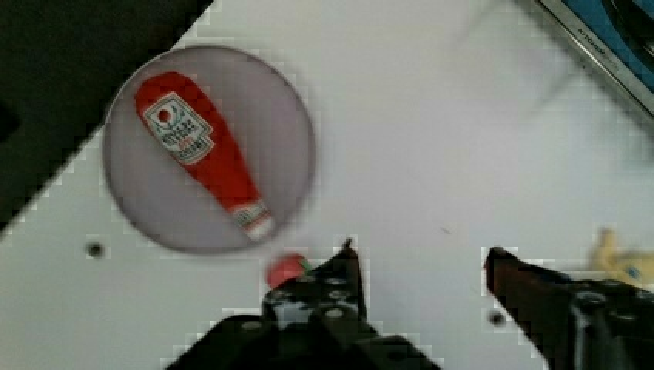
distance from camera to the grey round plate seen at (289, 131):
45 cm
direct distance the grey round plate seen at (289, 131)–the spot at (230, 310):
18 cm
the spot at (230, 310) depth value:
45 cm
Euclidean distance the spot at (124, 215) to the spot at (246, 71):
18 cm
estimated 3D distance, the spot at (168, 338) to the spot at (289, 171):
20 cm
